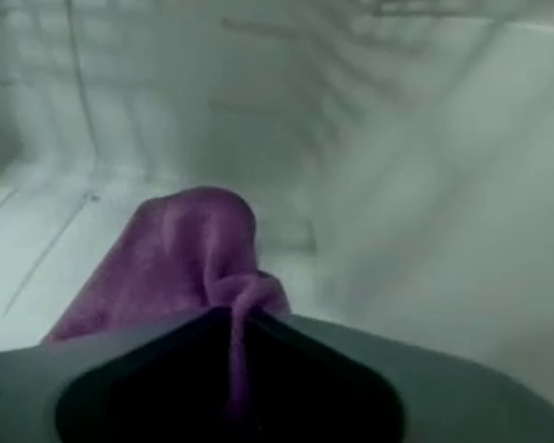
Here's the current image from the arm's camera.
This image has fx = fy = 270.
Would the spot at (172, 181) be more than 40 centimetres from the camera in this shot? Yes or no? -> No
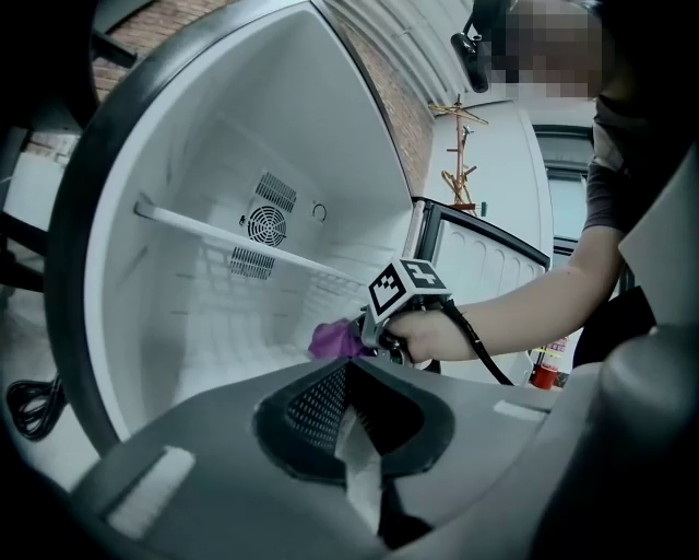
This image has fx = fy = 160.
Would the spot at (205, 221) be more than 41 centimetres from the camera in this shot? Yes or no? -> No
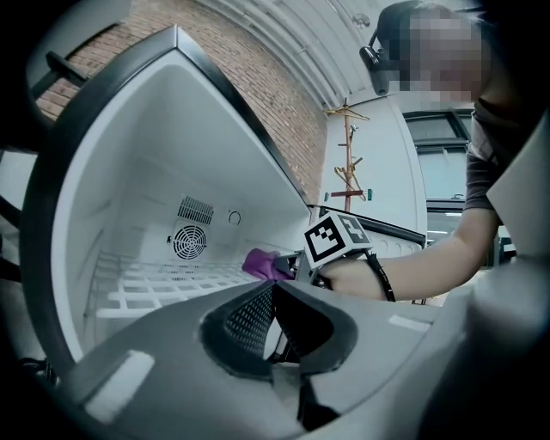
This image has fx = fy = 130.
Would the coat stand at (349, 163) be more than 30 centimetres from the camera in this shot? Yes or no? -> Yes
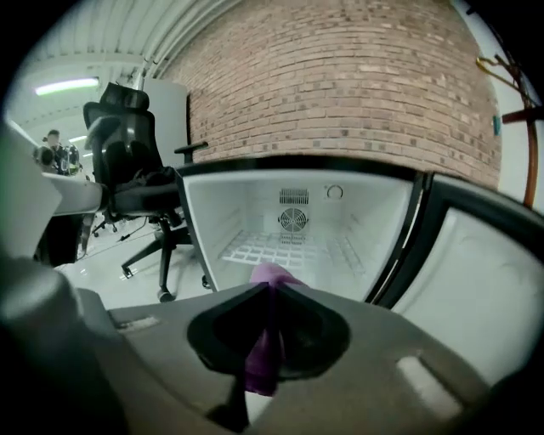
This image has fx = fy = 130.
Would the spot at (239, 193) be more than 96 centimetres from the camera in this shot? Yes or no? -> No
